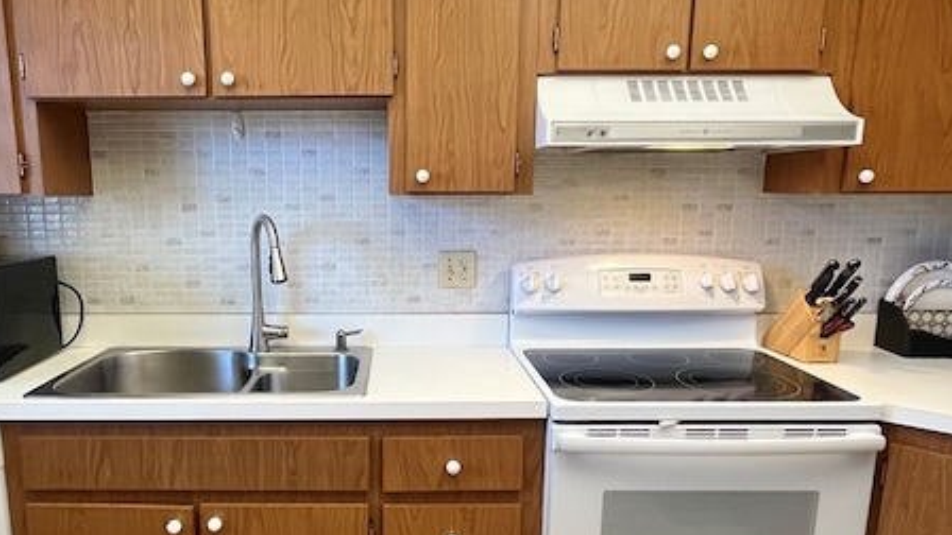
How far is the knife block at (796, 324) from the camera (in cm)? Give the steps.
Opposite edges: (762, 339), (841, 339)
Actual size ≈ 21.5 cm
Size in pixels = 841 − 762 = 79 px
Focal length ≈ 680 px
Depth = focal length × actual size / size in pixels = 680 × 21.5 / 79 = 185.1 cm
